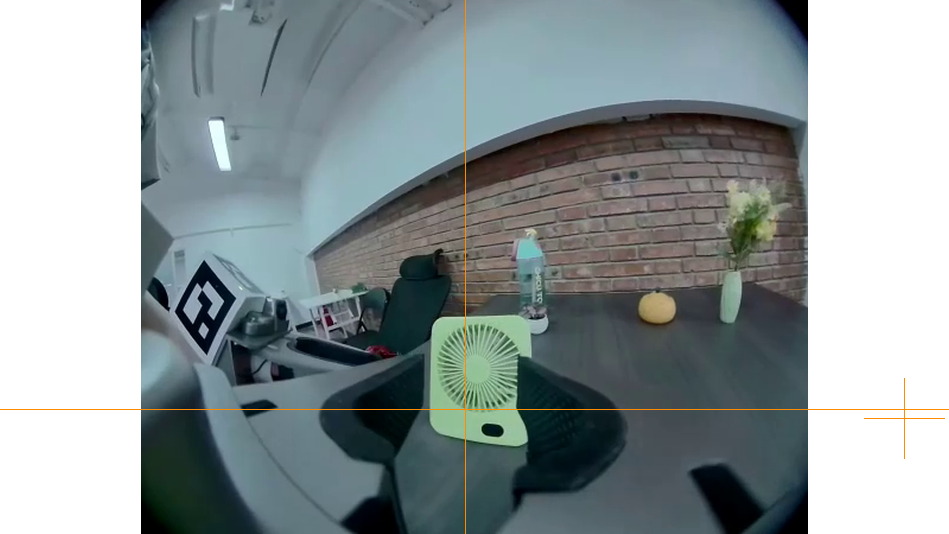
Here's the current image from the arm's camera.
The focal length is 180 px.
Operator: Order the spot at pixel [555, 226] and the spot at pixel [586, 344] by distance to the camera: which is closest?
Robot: spot at pixel [586, 344]
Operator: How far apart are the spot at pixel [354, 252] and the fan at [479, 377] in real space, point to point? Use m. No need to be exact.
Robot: 2.01
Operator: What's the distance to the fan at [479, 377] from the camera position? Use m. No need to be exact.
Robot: 0.20
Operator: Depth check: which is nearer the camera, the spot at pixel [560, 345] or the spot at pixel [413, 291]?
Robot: spot at pixel [560, 345]
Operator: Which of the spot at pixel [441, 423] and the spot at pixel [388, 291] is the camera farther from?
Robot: spot at pixel [388, 291]
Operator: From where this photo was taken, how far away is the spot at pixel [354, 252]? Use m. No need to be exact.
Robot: 1.70
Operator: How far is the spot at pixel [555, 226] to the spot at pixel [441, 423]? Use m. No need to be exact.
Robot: 0.74
